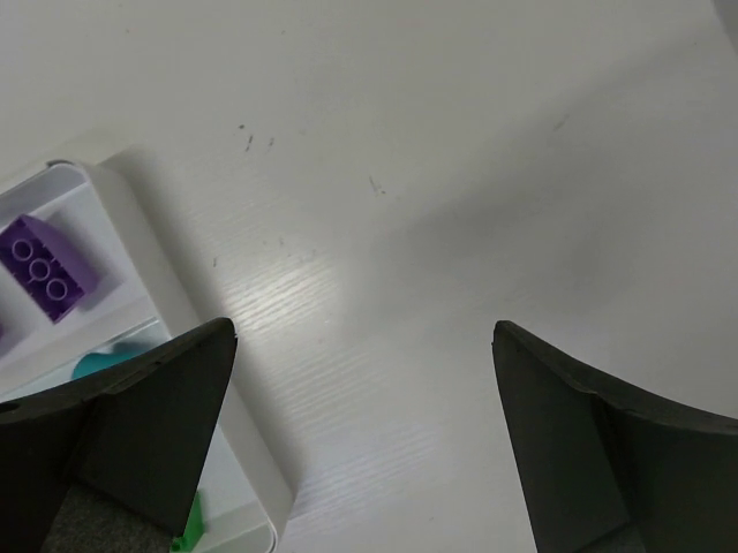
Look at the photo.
If I'm looking through this camera, how far away is point (19, 263)?
Answer:
Roughly 0.278m
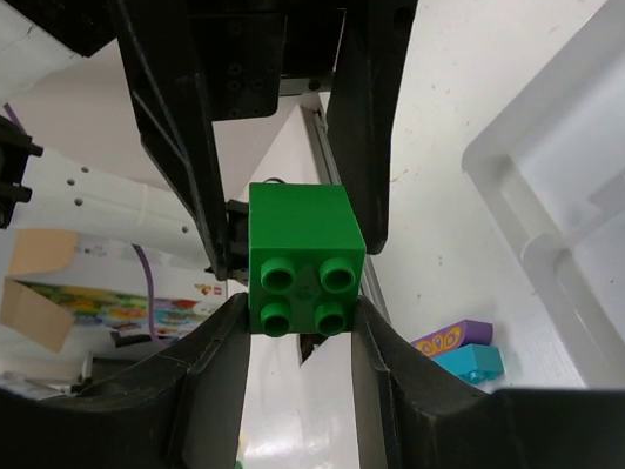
If I'm looking through this camera, how far away is point (232, 17)?
Answer:
Roughly 0.167m
